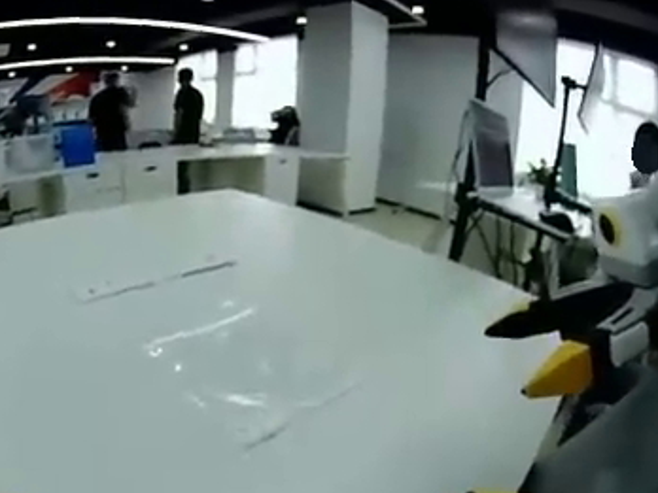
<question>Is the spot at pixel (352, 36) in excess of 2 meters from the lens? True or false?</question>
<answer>True</answer>
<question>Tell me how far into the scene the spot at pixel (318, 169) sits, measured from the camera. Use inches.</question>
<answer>184.6</answer>
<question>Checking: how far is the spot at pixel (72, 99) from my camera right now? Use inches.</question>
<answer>210.9</answer>
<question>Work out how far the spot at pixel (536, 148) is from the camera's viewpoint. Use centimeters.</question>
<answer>417.7</answer>
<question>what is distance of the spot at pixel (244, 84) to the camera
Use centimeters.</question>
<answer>615.6</answer>
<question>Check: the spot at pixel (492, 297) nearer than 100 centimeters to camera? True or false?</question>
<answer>True</answer>
